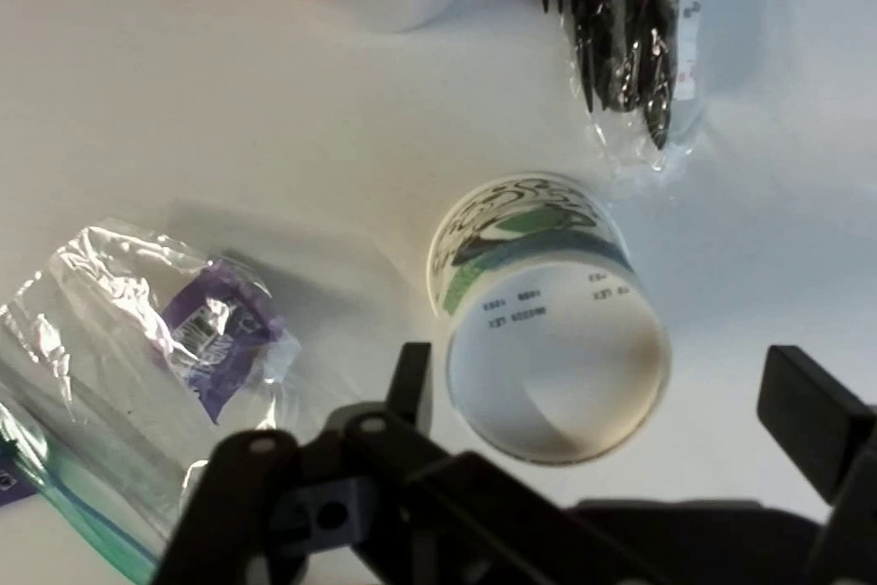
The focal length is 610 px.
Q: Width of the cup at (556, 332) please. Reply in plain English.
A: Roughly 5.7 centimetres.
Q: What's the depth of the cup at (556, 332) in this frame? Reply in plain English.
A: Somewhere near 17.0 centimetres.
